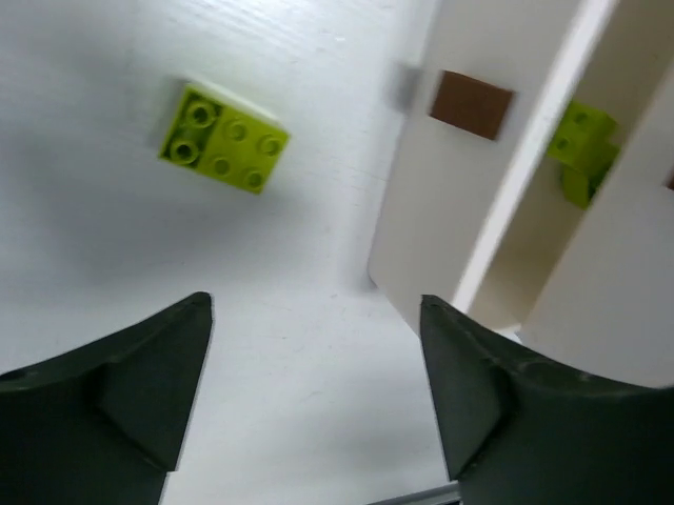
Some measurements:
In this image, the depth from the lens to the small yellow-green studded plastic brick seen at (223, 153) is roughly 17.2 cm.
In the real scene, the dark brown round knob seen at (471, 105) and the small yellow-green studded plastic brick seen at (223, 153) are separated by 10.5 cm, point to point.
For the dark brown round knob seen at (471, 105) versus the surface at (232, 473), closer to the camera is the dark brown round knob seen at (471, 105).
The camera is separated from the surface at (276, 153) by 18.0 cm.
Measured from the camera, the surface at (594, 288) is 20.3 cm away.
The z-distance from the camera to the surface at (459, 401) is 10.4 cm.
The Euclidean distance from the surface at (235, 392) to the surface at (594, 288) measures 23.1 cm.
